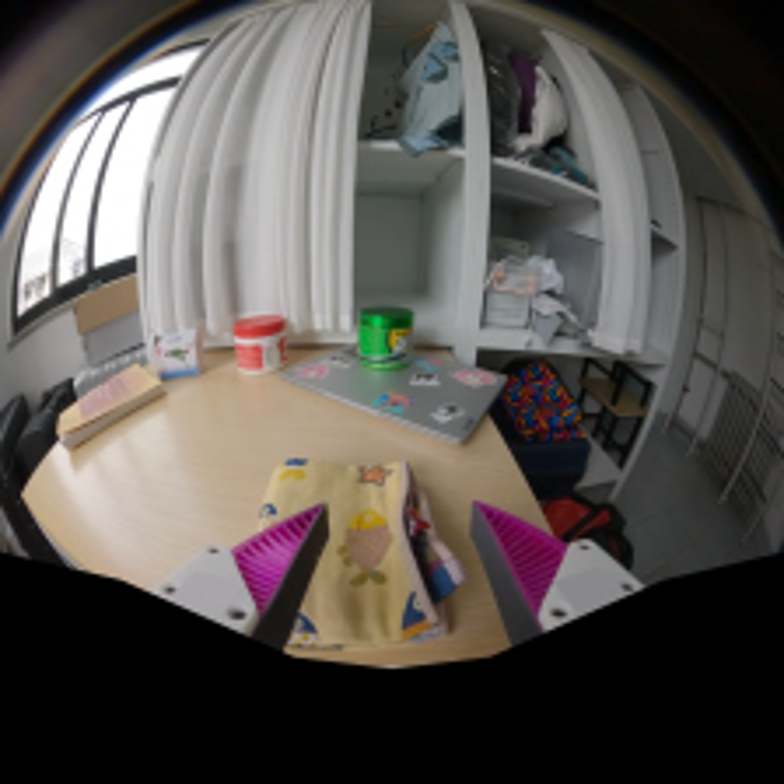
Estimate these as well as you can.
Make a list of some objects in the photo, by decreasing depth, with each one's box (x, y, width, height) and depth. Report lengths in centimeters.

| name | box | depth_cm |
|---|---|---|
| red and black bag | [542, 494, 92, 76] | 87.3 |
| colorful patterned bag | [500, 360, 84, 81] | 82.3 |
| red and white jar | [234, 315, 53, 59] | 47.7 |
| green jar | [357, 308, 56, 60] | 46.9 |
| gray laptop | [280, 346, 224, 98] | 40.1 |
| yellow folded cloth | [262, 458, 204, 190] | 17.5 |

